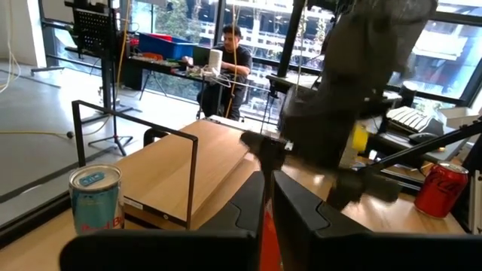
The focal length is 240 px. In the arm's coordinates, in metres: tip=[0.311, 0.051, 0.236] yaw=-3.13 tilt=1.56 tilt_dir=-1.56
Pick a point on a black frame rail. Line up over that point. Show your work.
Black frame rail: pixel (149, 209)
Spot straight below the gripper: below the image
Gap right in the image ≈ -0.118 m
Gap up in the image ≈ 0.213 m
Image right, in the arm's axes = (cos(yaw), sin(yaw)) = (cos(-3.13), sin(-3.13)) = (-1.000, -0.012)
Image up, in the arm's axes = (-sin(yaw), cos(yaw)) = (0.012, -1.000)
Move = gap right * image right + gap up * image up = -0.118 * (-1.000, -0.012) + 0.213 * (0.012, -1.000) = (0.121, -0.212) m
New position = tip + move = (0.311, 0.051) + (0.121, -0.212) = (0.432, -0.161) m
Distance to move = sqrt(0.121^2 + (-0.212)^2) = 0.244 m
Lined up to begin with (within 0.02 m)? 0.244 >= 0.02, so no
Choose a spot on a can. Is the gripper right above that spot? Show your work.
Can: pixel (94, 183)
Spot straight below the gripper: below the image
Gap right in the image ≈ -0.152 m
Gap up in the image ≈ 0.132 m
Image right, in the arm's axes = (cos(yaw), sin(yaw)) = (cos(-3.13), sin(-3.13)) = (-1.000, -0.012)
Image up, in the arm's axes = (-sin(yaw), cos(yaw)) = (0.012, -1.000)
Move = gap right * image right + gap up * image up = -0.152 * (-1.000, -0.012) + 0.132 * (0.012, -1.000) = (0.154, -0.130) m
New position = tip + move = (0.311, 0.051) + (0.154, -0.130) = (0.465, -0.079) m
Distance to move = sqrt(0.154^2 + (-0.130)^2) = 0.202 m
Lined up (within 0.02 m)? 0.202 >= 0.02, so no
